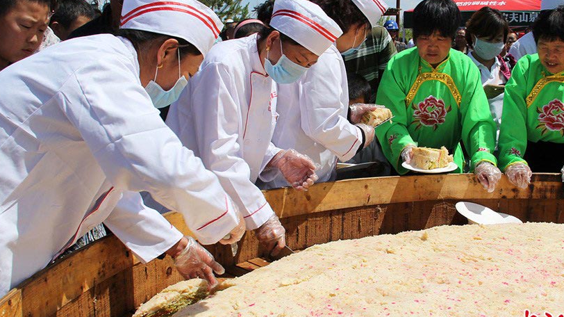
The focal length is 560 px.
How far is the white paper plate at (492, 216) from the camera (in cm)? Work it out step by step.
Edges: (455, 204), (522, 223)
Real size ≈ 36.8 cm
Size in pixels = √((522 − 455)² + (223 − 204)²) = 70 px
Distance from the camera = focal length × real size / size in pixels = 560 × 36.8 / 70 = 294.4 cm
